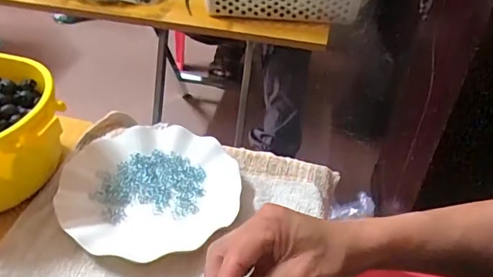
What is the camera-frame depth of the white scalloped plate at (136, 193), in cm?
49.2
